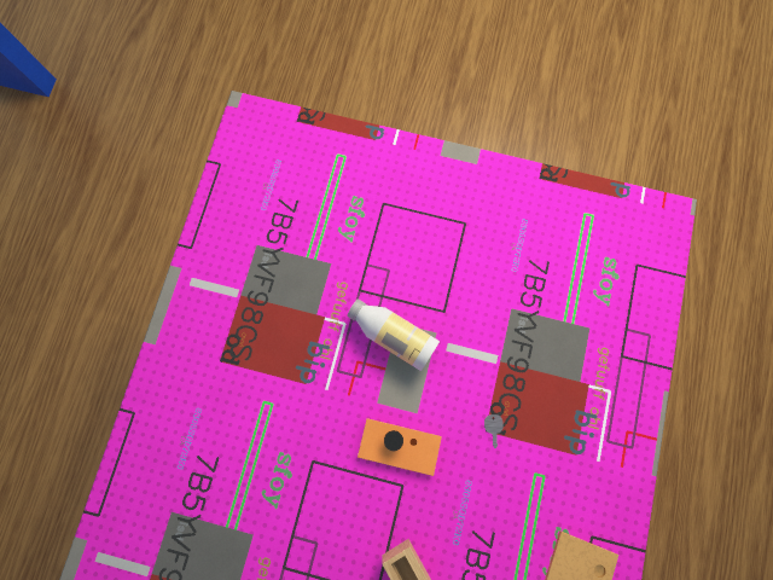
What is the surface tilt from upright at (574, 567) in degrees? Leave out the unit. 90
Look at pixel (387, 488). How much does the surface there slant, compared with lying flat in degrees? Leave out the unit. 0
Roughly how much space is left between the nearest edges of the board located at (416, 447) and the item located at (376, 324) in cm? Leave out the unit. 8
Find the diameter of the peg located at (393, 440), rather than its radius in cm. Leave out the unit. 3
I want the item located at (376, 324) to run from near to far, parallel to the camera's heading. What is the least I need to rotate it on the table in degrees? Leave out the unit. 57
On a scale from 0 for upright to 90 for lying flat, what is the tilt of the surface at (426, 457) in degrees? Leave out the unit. 90
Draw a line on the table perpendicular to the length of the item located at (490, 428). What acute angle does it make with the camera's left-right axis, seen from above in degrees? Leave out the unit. 1
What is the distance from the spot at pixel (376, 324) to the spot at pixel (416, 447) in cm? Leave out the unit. 18
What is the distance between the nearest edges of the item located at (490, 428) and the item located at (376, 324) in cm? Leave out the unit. 11
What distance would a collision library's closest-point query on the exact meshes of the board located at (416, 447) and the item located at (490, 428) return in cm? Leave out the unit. 6
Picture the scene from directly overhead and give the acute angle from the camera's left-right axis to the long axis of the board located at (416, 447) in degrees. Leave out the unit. 13
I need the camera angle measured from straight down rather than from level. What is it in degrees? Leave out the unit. 12
